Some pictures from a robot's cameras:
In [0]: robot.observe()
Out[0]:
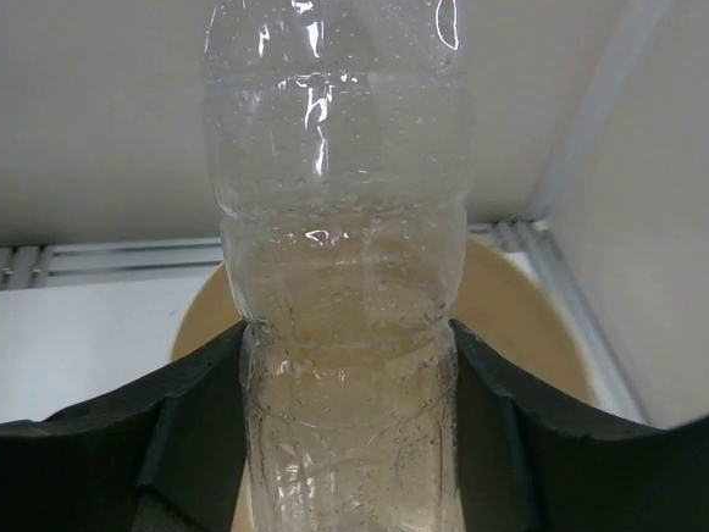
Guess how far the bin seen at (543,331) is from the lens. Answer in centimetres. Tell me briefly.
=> Somewhere near 30.1 cm.
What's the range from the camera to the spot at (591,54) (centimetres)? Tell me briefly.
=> The camera is 53.6 cm from the spot at (591,54).
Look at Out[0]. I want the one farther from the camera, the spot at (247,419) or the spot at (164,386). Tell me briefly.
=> The more distant is the spot at (247,419).
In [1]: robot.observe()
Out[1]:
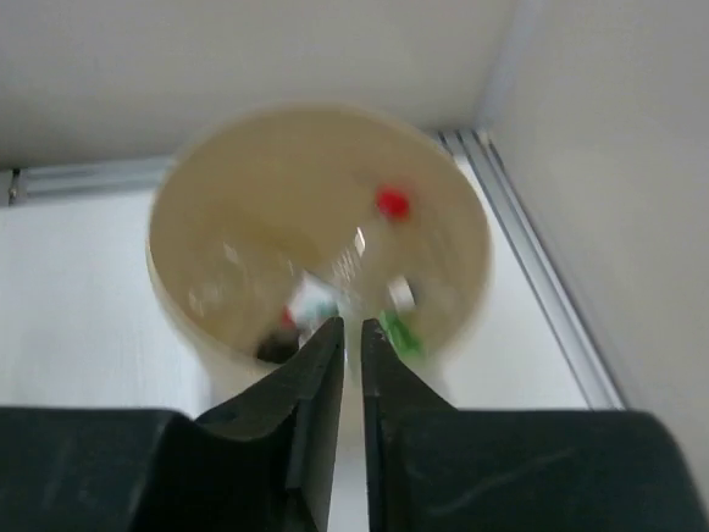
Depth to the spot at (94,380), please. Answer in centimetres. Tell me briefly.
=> Somewhere near 49.1 cm.
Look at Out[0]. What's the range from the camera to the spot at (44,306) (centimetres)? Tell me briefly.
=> Somewhere near 53.0 cm.
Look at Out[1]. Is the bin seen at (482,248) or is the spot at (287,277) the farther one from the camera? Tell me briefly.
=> The spot at (287,277), I'd say.
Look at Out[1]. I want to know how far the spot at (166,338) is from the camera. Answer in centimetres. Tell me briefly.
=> Approximately 52.3 cm.
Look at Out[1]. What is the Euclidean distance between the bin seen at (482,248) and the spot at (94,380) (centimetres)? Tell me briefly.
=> Roughly 40.7 cm.
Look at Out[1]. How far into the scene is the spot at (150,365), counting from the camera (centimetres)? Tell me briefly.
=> Approximately 50.5 cm.
